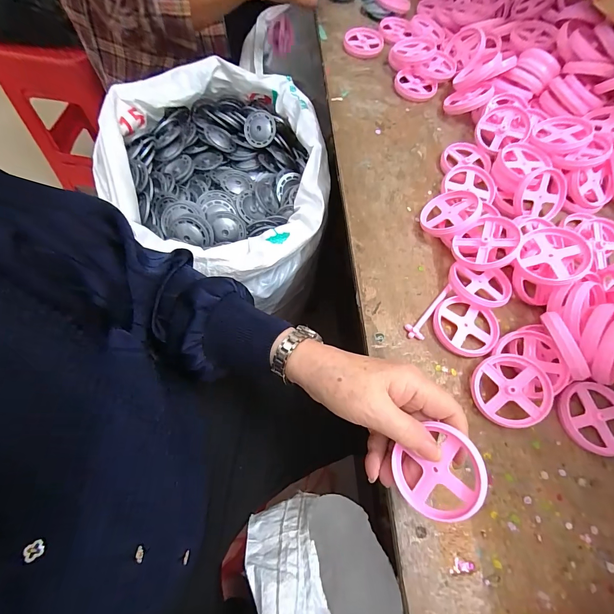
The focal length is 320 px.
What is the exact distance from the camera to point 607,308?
0.989ft

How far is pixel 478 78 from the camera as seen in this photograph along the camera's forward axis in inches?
18.05

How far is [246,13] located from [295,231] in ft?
2.020

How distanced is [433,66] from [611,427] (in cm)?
52.7

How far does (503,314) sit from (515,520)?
0.193m

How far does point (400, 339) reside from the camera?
32.7 cm

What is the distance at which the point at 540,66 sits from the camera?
1.497 ft

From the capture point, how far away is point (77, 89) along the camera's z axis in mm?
880

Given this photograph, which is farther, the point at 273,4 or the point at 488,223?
the point at 273,4

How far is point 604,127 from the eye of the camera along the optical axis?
424 mm

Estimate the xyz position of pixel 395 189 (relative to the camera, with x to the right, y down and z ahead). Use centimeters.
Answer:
(11.3, -15.0, 41.0)

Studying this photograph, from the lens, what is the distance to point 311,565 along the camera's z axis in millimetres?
334

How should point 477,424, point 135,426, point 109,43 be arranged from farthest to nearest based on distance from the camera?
1. point 109,43
2. point 477,424
3. point 135,426

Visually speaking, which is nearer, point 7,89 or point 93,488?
point 93,488

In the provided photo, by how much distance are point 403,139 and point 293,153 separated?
198 mm

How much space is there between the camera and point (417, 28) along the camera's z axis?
0.562m

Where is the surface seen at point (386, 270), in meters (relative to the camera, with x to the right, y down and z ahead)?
(0.089, -0.041, 0.359)

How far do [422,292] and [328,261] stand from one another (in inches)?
27.17

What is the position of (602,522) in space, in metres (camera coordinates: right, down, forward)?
(0.250, 0.183, 0.272)

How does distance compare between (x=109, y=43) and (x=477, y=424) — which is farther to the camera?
(x=109, y=43)

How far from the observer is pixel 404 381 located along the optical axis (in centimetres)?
23.8

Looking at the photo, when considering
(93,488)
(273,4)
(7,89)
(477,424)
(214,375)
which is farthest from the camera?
(7,89)

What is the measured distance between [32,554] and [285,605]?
224 mm
